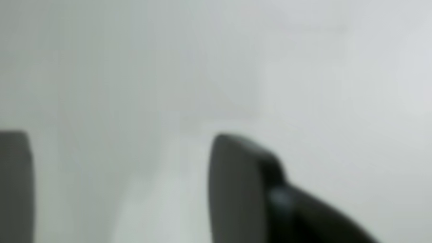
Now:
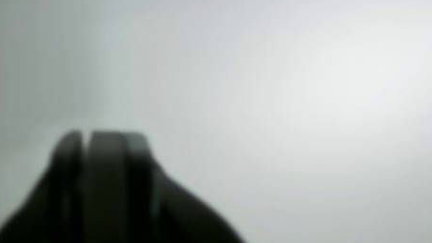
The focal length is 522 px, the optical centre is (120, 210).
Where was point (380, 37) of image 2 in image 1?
[331, 45]
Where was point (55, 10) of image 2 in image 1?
out of view
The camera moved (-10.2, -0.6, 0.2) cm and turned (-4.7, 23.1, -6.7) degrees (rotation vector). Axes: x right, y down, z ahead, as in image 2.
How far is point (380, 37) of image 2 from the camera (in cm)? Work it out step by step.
Match in image 1: (331, 45)
Lens distortion: small
Without the rotation = (331, 45) rotated by (4.7, -23.1, 6.7) degrees = (132, 24)
Parallax in x = 132 - 380 = -248 px
Pixels from centre = 132 - 120 = 12 px
Depth = (focal length * move right - pixels from centre * move ahead) / parallax = (522 * (-10.2) - 12 * 0.2) / (-248) = (-5324.4 - 2.4) / (-248) = -5326.8 / (-248) = 21.5 cm
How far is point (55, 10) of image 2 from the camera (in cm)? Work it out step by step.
Match in image 1: out of view, so can't triangulate
Depth ~ 16.2 cm
